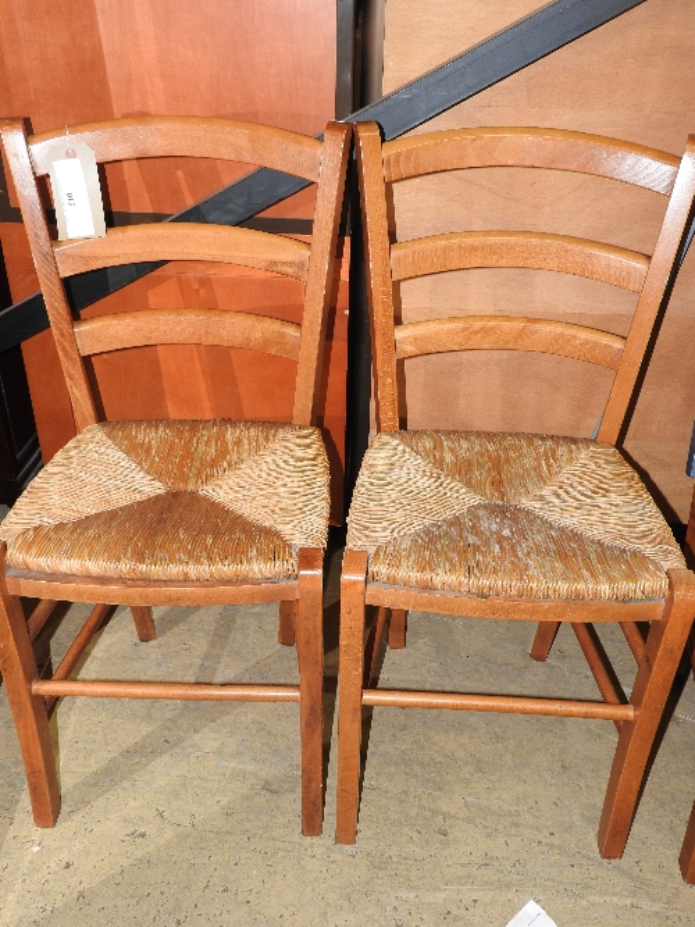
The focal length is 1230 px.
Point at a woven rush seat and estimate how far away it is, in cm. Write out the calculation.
Position in the image: (509, 517)
Opposite edges: (353, 498), (673, 539)
Apparent size = sqrt((673 - 353)^2 + (539 - 498)^2) = 323 px
Real size: about 41.0 cm
Distance = focal length * real size / apparent size = 1230 * 41.0 / 323 = 156.1 cm
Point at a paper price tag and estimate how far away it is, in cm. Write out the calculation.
Position in the image: (77, 192)
Opposite edges: (67, 138), (84, 236)
Apparent size = sqrt((84 - 67)^2 + (236 - 138)^2) = 99 px
Real size: about 13.1 cm
Distance = focal length * real size / apparent size = 1230 * 13.1 / 99 = 162.8 cm
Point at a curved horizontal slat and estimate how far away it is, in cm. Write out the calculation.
Position in the image: (531, 156)
Opposite edges: (384, 148), (679, 161)
Apparent size = sqrt((679 - 384)^2 + (161 - 148)^2) = 295 px
Real size: about 38.7 cm
Distance = focal length * real size / apparent size = 1230 * 38.7 / 295 = 161.4 cm
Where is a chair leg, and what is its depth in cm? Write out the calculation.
Position in the image: (349, 692)
Opposite edges: (346, 842), (355, 551)
Apparent size = sqrt((355 - 346)^2 + (842 - 551)^2) = 291 px
Real size: about 36.6 cm
Distance = focal length * real size / apparent size = 1230 * 36.6 / 291 = 154.7 cm
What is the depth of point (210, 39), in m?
1.776
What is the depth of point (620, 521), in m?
1.564
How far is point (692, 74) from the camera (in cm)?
173.5
